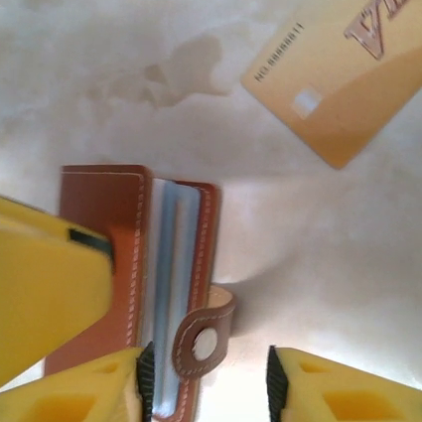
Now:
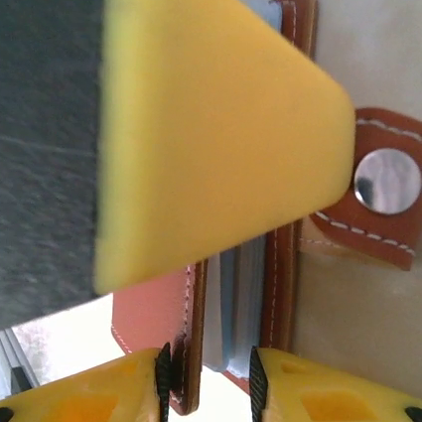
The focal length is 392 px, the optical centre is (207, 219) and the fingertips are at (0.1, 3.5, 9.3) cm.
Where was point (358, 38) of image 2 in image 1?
[244, 213]
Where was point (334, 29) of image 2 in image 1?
[230, 205]
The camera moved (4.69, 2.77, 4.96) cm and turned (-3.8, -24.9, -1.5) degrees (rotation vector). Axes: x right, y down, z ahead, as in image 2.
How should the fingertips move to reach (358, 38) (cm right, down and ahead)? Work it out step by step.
In image 1: (244, 213)
Lens distortion: small
Without the rotation = (244, 213) rotated by (3.8, 24.9, 1.5) degrees = (437, 187)
Disparity in y = 187 - 38 = 149 px
Pixels from centre = 187 - 219 = -32 px
Depth = (focal length × move down - pixels from centre × move ahead) / disparity = (392 × 2.77 - (-32) × 4.96) / 149 = (1085.84 - (-158.72)) / 149 = 1244.56 / 149 = 8.4 cm
Right of the camera = (x - centre x) × depth / focal length = (358 - 207) × 8.4 / 392 = 3.2 cm
Down from the camera = (y - centre y) × depth / focal length = (38 - 219) × 8.4 / 392 = -3.9 cm
From the fingertips = (right, down, depth) - fingertips = (3.2, -3.9, 8.4) - (0.1, 3.5, 9.3) = (3.1, -7.4, -0.9) cm
If I closed now, would that point be between the fingertips? no
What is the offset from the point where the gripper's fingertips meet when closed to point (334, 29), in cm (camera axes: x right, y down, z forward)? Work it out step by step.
In image 1: (230, 205)
Lens distortion: small
Without the rotation = (230, 205) rotated by (3.8, 24.9, 1.5) degrees = (419, 178)
Disparity in y = 178 - 29 = 149 px
Pixels from centre = 178 - 219 = -41 px
Depth = (focal length × move down - pixels from centre × move ahead) / disparity = (392 × 2.77 - (-41) × 4.96) / 149 = (1085.84 - (-203.36)) / 149 = 1289.2 / 149 = 8.7 cm
Right of the camera = (x - centre x) × depth / focal length = (334 - 207) × 8.7 / 392 = 2.8 cm
Down from the camera = (y - centre y) × depth / focal length = (29 - 219) × 8.7 / 392 = -4.2 cm
From the fingertips = (right, down, depth) - fingertips = (2.8, -4.2, 8.7) - (0.1, 3.5, 9.3) = (2.7, -7.7, -0.6) cm
If I closed now, would that point be between the fingertips? no
